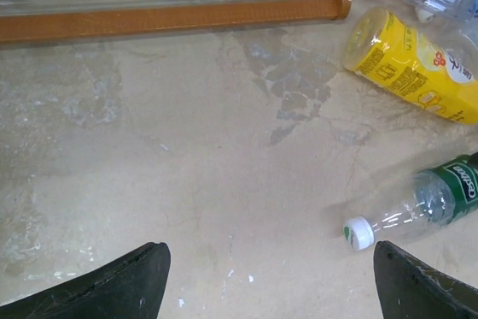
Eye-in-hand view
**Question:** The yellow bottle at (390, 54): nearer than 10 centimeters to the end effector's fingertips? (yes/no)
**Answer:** No.

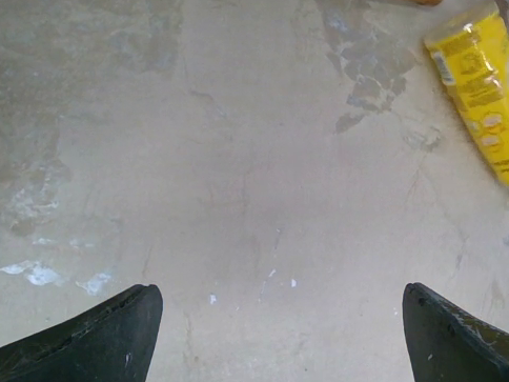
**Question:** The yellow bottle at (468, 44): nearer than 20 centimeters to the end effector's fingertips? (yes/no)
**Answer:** No.

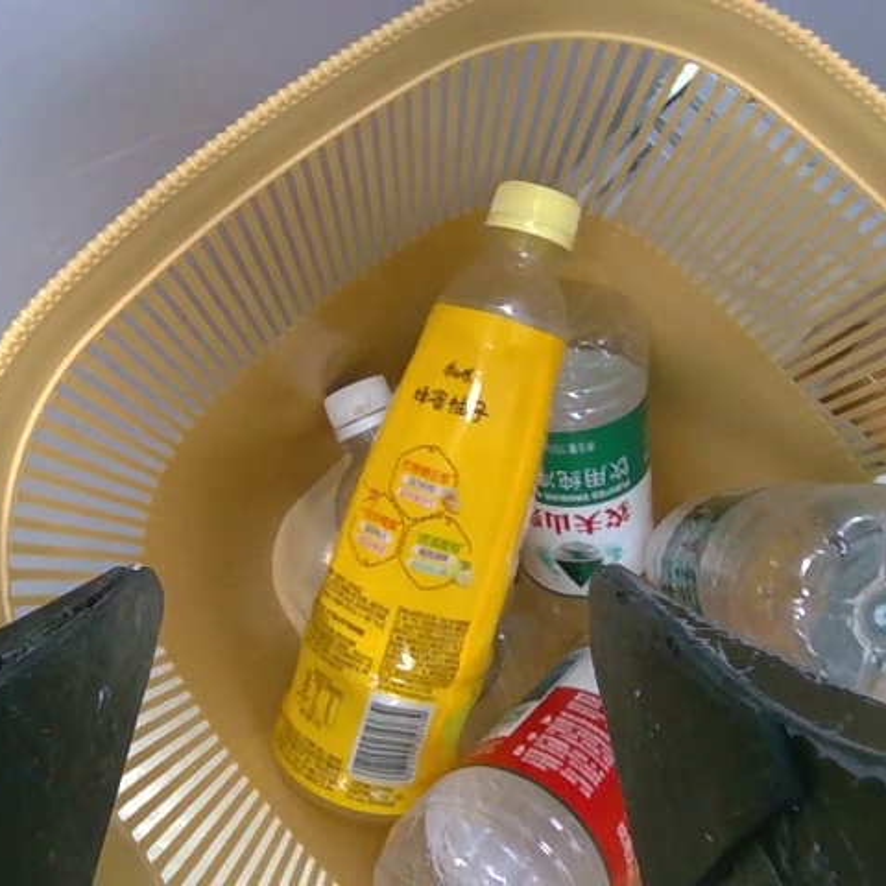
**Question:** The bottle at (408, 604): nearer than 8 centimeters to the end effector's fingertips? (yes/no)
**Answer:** No.

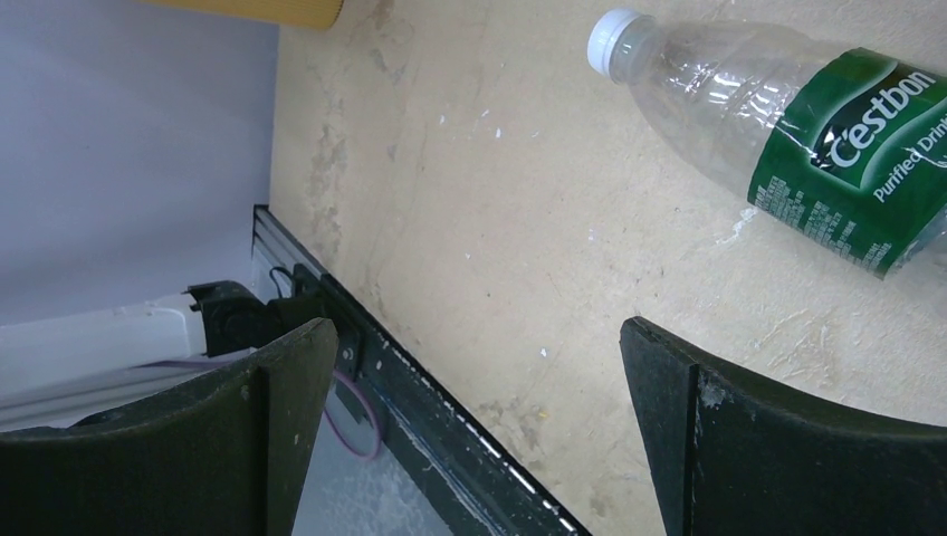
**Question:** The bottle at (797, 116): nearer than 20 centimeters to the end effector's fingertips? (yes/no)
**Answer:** Yes.

